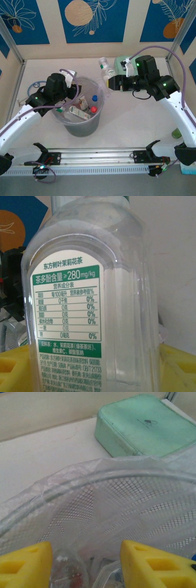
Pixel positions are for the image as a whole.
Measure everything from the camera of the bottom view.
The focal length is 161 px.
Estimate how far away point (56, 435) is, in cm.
54.1
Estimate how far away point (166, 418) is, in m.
0.48
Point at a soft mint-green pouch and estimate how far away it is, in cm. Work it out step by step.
Position in the image: (143, 424)
Edge pixels: (95, 426), (195, 425)
Span in the image = √((195 − 95)² + (426 − 425)²) = 100 px
Physical span ≈ 29.1 cm
Distance from the camera = focal length × physical span ÷ span in the image = 161 × 29.1 ÷ 100 = 46.9 cm
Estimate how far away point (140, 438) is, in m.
0.42
